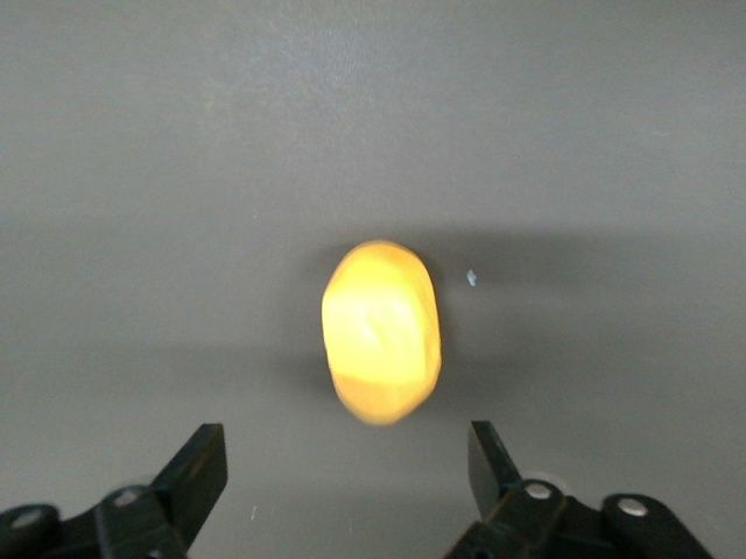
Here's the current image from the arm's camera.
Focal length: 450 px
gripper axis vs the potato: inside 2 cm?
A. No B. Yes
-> A.
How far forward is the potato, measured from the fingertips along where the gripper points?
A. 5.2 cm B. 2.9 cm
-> A.
